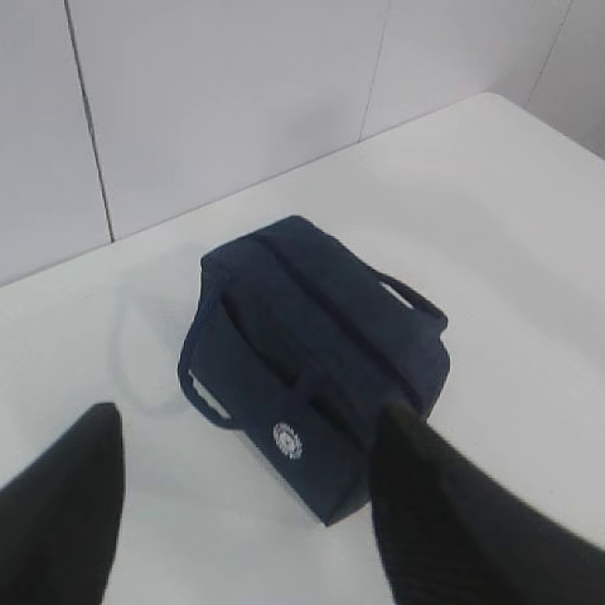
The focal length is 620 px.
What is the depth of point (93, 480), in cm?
9.7
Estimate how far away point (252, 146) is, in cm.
78.9
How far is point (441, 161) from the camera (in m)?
0.896
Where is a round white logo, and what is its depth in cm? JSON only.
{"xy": [288, 440], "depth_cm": 48.7}
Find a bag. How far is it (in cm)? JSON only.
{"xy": [304, 343], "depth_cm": 45.1}
